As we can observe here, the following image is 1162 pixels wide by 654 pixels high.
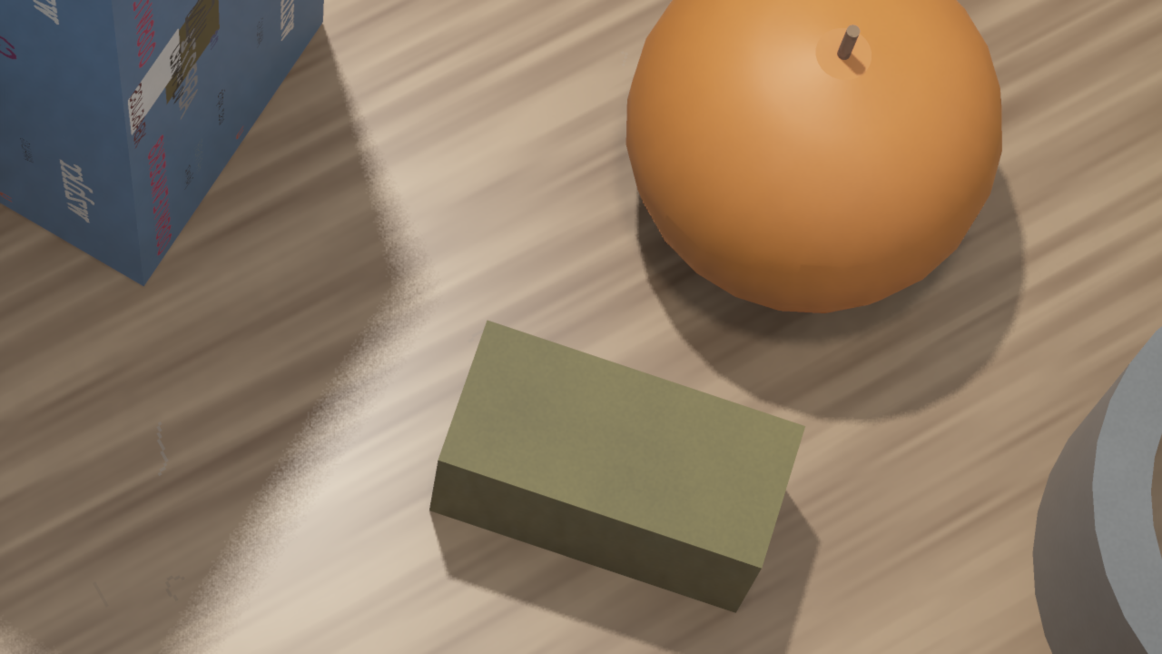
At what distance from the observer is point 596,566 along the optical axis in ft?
2.00

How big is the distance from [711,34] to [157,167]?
0.11 meters

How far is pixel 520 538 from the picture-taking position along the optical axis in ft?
2.00

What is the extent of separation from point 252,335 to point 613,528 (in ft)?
0.29

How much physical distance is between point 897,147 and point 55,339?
0.560 ft

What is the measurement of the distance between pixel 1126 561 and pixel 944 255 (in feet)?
0.23

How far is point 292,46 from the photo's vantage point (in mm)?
629

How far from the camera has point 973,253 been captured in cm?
64.0

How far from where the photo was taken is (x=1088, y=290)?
0.64 meters

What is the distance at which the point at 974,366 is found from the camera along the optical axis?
63.1 centimetres

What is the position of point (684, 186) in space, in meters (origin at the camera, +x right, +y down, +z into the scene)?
(0.020, -0.026, 0.586)

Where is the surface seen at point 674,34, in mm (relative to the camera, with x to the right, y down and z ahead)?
(18, -55, 591)

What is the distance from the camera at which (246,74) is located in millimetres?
605

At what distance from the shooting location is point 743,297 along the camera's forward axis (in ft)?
1.99

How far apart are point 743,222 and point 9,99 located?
13.7 centimetres

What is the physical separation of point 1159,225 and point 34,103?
0.774 feet

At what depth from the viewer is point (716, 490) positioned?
582 millimetres

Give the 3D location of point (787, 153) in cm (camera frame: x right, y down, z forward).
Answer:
(3.8, -3.2, 57.5)
